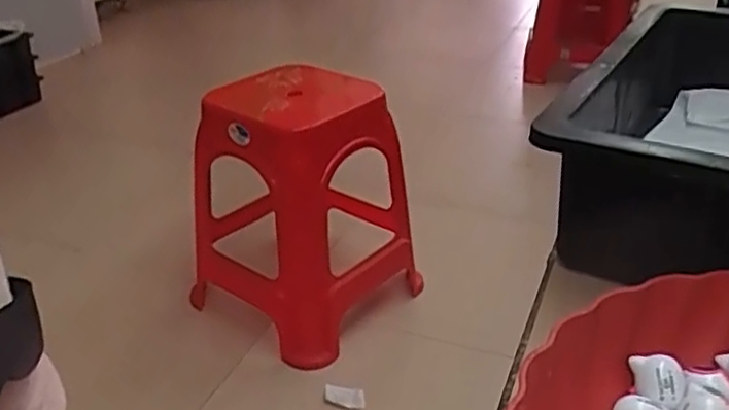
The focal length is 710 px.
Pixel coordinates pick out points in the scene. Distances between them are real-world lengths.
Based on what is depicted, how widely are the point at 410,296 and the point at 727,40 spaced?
44.64 inches

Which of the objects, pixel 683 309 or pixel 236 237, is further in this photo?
pixel 236 237

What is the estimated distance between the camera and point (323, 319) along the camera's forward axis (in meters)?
1.383

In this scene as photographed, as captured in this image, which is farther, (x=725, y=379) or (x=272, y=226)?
(x=272, y=226)

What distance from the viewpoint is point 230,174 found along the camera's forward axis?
1.474 metres

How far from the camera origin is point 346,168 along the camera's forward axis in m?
1.571

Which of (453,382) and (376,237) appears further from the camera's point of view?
(376,237)

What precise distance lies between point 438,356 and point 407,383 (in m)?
0.084

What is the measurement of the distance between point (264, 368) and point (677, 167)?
4.064 ft

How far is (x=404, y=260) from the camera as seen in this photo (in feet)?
5.211

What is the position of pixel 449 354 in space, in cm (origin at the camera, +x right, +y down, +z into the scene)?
(17.5, 30.8, 145.9)

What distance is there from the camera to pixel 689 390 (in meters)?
0.302

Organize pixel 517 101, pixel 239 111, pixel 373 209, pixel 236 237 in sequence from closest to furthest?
pixel 239 111, pixel 236 237, pixel 373 209, pixel 517 101

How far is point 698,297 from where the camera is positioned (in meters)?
0.329

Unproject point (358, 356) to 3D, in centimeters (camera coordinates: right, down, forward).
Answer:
(-1.2, 33.1, 154.6)

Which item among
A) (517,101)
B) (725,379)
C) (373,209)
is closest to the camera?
(725,379)

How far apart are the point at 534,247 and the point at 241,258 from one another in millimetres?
649

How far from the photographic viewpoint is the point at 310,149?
123.6 centimetres

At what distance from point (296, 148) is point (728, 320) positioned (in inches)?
37.06

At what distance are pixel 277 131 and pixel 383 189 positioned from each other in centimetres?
40.5

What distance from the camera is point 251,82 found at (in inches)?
55.19

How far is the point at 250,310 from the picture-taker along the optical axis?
4.878 ft

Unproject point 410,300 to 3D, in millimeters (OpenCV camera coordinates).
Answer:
(106, 219, 1635)
